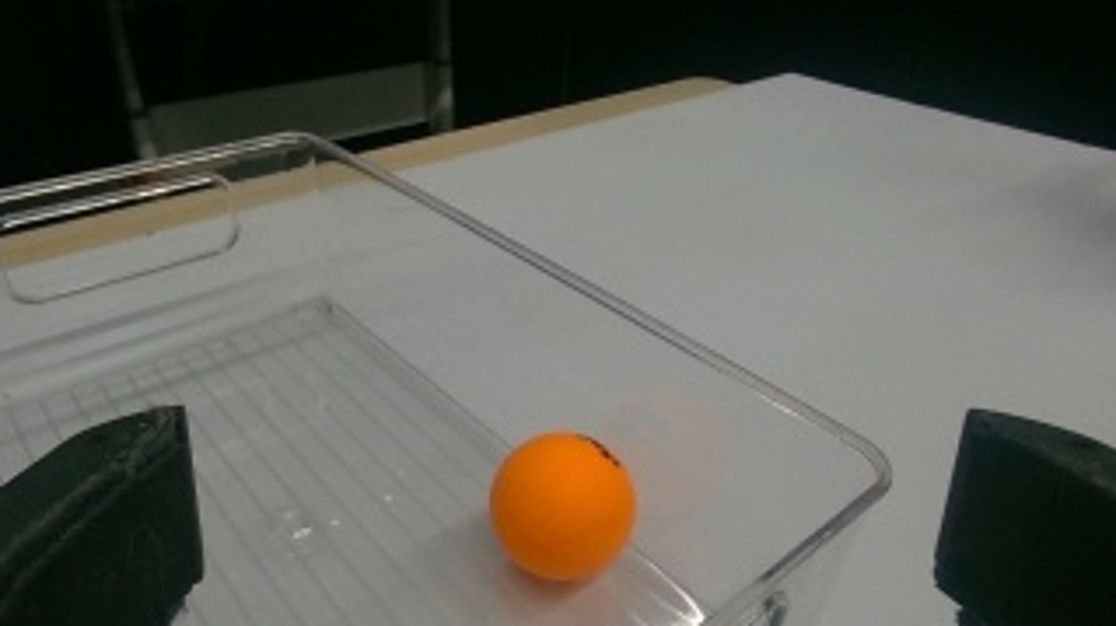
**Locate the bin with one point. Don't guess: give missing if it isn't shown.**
(x=599, y=316)

